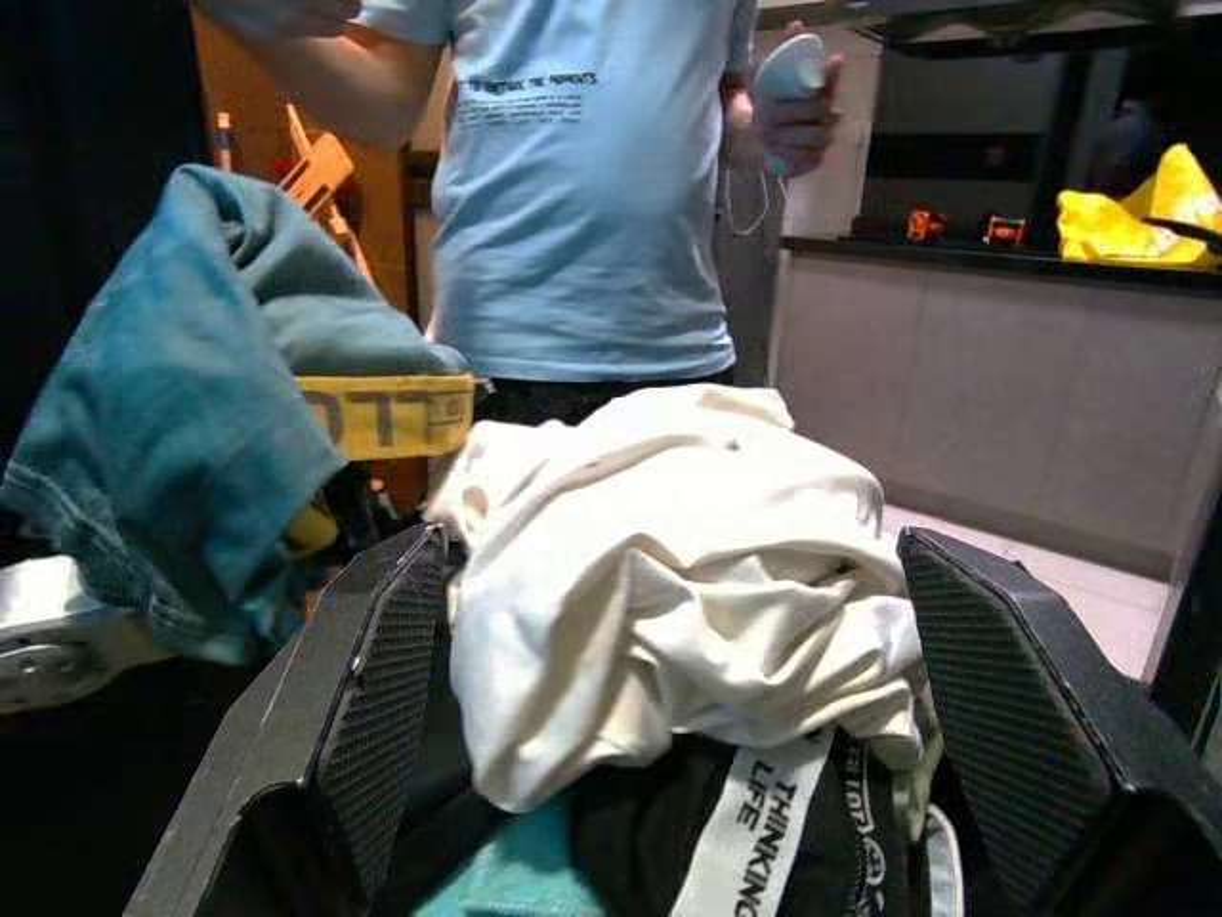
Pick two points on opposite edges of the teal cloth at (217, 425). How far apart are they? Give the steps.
Physical span: about 15.1 cm
Opposite edges: (103, 600), (336, 246)
Span in pixels = sqrt((336 - 103)^2 + (600 - 246)^2) = 424 px
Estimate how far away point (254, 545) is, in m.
0.239
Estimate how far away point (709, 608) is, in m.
0.217
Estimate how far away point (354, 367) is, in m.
0.269
